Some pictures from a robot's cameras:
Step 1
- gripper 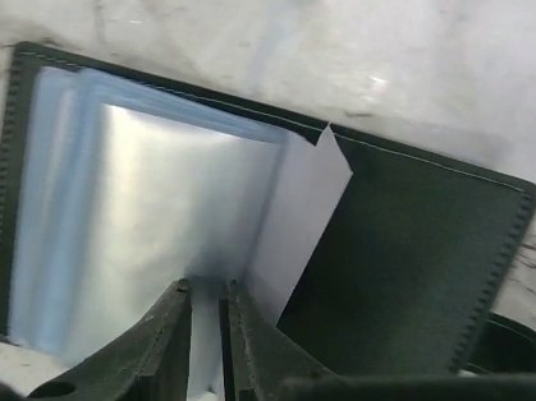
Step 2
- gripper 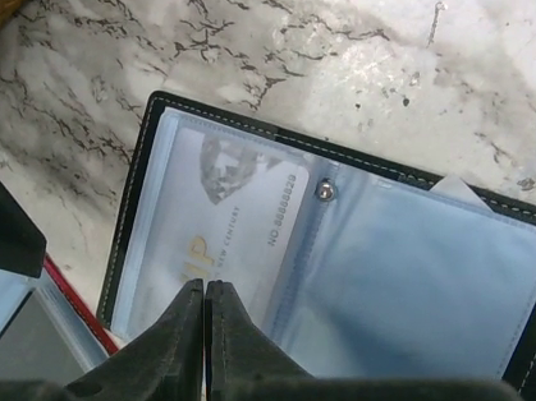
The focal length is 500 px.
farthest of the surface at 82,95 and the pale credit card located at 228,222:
the surface at 82,95
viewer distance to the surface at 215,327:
10 centimeters
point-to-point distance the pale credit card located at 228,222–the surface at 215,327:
8 centimeters
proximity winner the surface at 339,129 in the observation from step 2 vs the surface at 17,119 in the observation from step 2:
the surface at 339,129 in the observation from step 2
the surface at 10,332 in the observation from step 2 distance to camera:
22 centimeters
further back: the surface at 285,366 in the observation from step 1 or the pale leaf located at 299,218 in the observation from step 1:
the pale leaf located at 299,218 in the observation from step 1
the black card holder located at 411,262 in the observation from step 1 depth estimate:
16 centimeters
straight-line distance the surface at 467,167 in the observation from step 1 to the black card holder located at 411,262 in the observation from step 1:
3 centimeters
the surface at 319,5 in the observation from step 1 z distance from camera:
15 centimeters
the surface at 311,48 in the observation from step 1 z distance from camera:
15 centimeters
